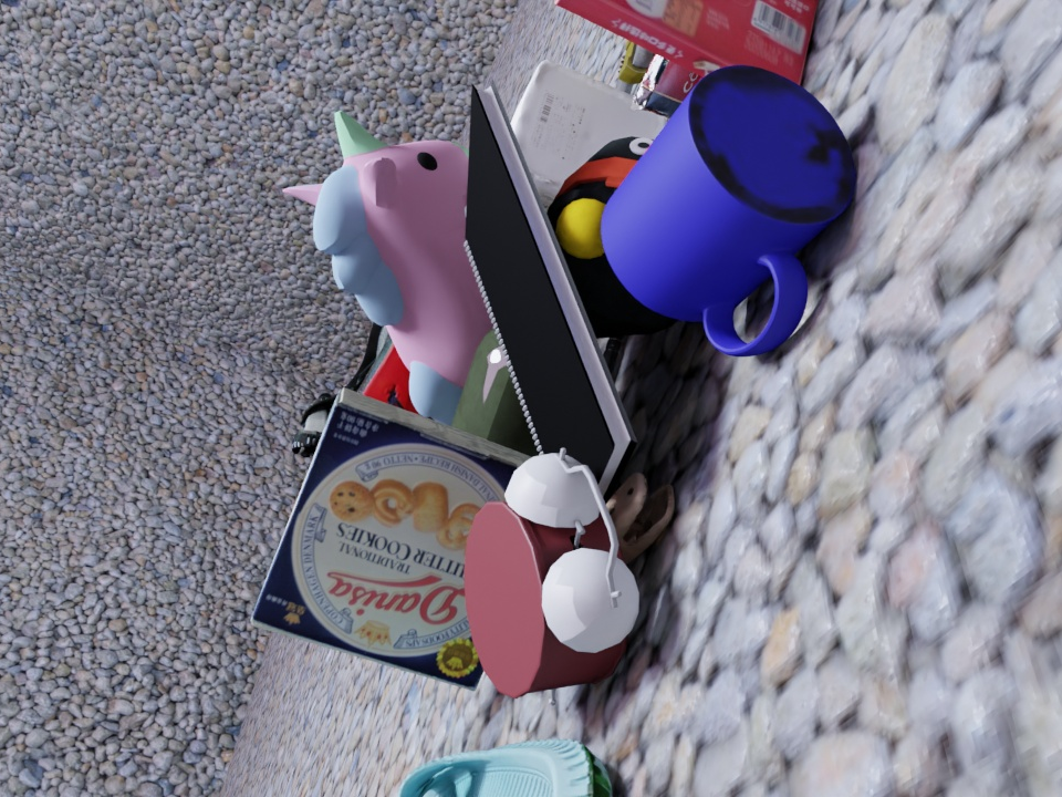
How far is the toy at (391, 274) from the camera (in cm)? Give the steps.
Endpoints: (335, 112), (472, 362)
Actual size ≈ 19.9 cm
Apparent size = √((472 − 335)² + (362 − 112)²) = 285 px
Focal length ≈ 1020 px
Depth = focal length × actual size / apparent size = 1020 × 19.9 / 285 = 71.2 cm
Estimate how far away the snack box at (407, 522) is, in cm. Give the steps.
Endpoints: (430, 419), (362, 656)
Actual size ≈ 14.8 cm
Apparent size = √((430 − 362)² + (656 − 419)²) = 247 px
Depth = focal length × actual size / apparent size = 1020 × 14.8 / 247 = 61.1 cm
